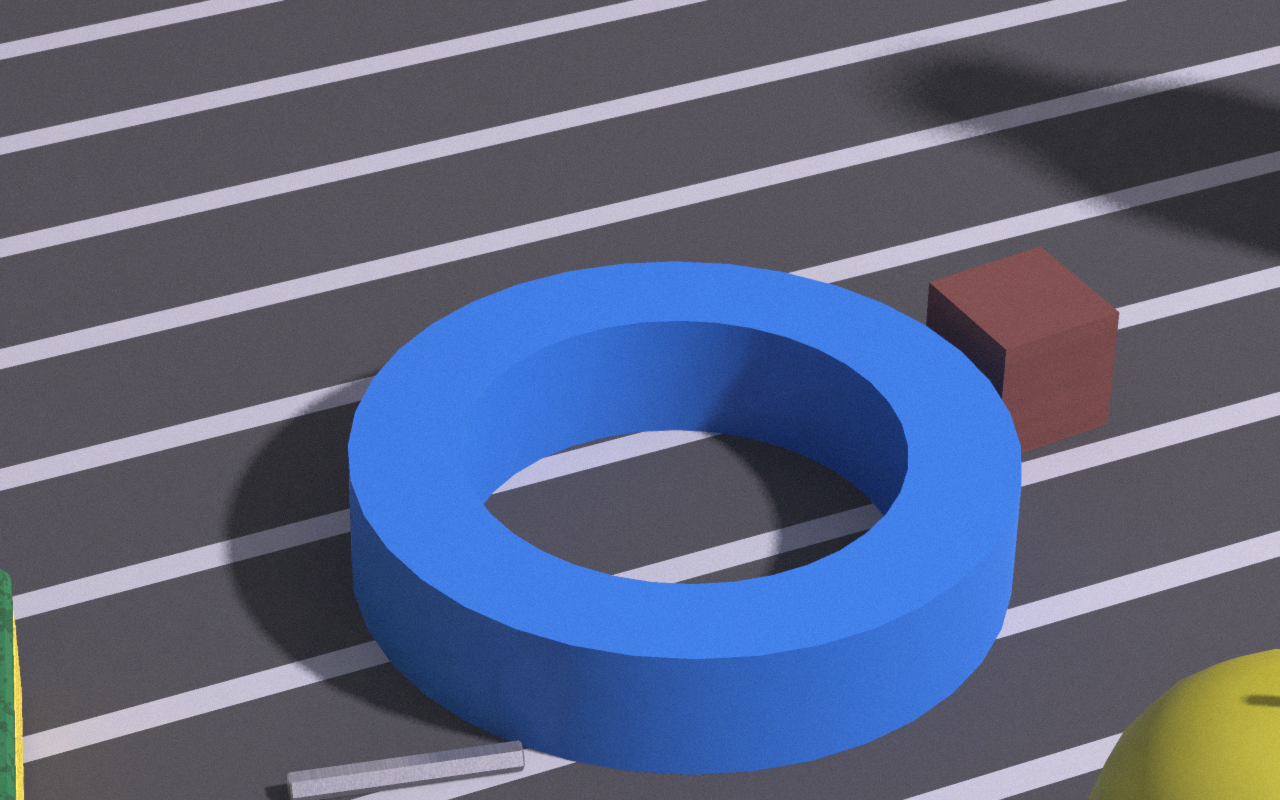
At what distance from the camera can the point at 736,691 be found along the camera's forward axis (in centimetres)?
61.7

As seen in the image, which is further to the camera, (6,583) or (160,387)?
(160,387)

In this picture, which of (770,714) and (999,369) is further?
(999,369)

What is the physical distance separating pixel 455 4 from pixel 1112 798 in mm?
326

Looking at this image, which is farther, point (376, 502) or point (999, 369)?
point (999, 369)

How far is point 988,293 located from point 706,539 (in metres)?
0.070

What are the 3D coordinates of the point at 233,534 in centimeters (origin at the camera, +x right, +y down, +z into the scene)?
(-7.1, 2.3, 67.6)

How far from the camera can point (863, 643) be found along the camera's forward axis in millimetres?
620

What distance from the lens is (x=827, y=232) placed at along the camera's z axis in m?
0.759

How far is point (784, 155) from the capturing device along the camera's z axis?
0.782m

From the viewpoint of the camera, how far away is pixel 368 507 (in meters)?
0.643

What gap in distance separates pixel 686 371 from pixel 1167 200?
0.127 m

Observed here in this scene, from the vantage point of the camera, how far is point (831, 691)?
24.52 inches

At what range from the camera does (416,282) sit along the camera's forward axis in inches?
29.21

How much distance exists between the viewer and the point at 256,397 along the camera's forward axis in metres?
0.710

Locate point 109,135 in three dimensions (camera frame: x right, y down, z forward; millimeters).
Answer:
(-107, -53, 784)

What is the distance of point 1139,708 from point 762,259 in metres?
0.146
